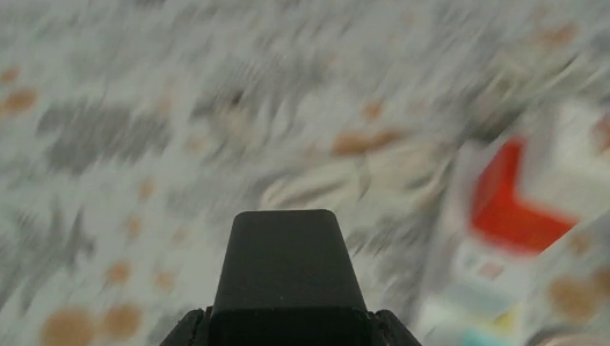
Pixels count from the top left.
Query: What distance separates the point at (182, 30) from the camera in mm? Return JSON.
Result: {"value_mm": 544}
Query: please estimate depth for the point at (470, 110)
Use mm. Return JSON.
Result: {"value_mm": 522}
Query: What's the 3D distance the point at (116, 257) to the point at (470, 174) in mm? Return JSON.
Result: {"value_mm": 309}
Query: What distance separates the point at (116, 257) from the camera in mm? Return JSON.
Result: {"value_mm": 407}
